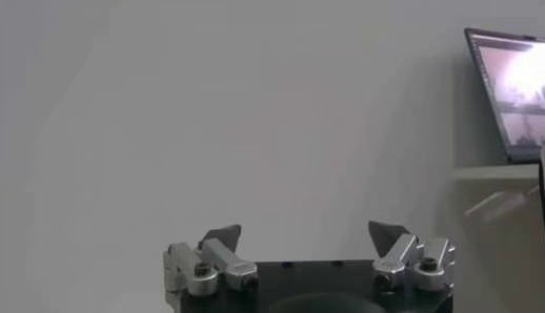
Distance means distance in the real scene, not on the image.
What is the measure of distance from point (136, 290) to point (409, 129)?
0.524m

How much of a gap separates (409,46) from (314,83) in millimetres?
213

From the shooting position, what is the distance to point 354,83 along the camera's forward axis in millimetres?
607

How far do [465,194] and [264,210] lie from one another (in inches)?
15.78

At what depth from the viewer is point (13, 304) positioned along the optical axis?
1.547 feet

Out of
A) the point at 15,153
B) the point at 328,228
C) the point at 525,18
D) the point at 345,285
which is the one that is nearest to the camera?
the point at 345,285

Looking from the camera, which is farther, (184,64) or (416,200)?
(416,200)

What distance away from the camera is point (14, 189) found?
0.481 metres

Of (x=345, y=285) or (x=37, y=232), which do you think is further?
(x=37, y=232)

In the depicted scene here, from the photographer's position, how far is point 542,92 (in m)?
0.620

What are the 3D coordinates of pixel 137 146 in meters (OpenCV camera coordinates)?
(-0.196, -0.015, 0.518)

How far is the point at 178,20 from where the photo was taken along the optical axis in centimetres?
54.2

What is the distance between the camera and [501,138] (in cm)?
54.7

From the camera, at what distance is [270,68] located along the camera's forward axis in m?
0.573

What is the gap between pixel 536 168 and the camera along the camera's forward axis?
43.5 centimetres

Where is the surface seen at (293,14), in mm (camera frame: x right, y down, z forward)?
(35, -242, 587)

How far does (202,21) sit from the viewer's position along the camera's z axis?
55.1 centimetres

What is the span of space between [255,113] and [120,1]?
0.256m

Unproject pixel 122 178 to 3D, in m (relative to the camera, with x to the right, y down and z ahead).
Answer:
(-0.214, 0.031, 0.511)

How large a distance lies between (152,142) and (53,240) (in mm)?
183

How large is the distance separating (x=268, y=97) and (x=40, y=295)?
42.3 centimetres

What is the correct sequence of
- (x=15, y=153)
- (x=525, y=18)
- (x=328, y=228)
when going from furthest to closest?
(x=525, y=18) → (x=328, y=228) → (x=15, y=153)

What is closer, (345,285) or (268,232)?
(345,285)
